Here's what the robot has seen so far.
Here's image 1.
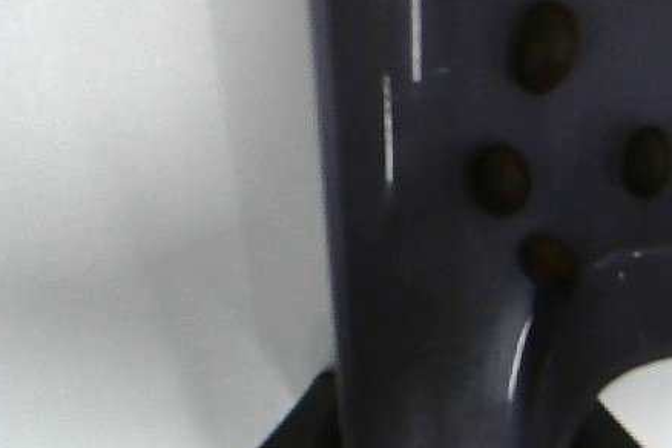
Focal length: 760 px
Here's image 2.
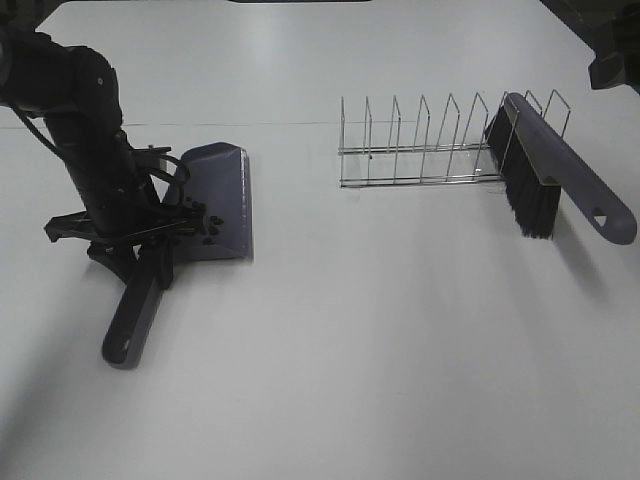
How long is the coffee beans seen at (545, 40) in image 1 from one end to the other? 1 cm
